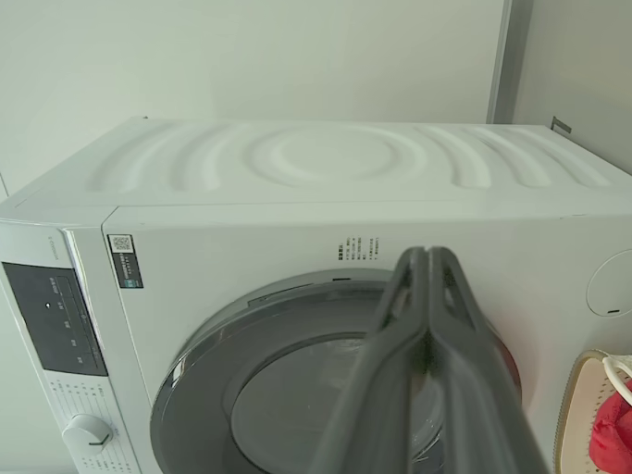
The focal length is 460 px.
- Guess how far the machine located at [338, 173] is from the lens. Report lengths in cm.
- That's 63.3 cm.
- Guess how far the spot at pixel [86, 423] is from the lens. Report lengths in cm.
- That's 67.3 cm.
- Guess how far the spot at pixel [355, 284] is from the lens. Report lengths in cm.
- That's 51.2 cm.
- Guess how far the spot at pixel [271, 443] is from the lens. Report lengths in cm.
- That's 65.0 cm.
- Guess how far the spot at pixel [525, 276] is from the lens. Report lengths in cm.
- That's 51.4 cm.
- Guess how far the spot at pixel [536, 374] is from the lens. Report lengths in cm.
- That's 57.6 cm.
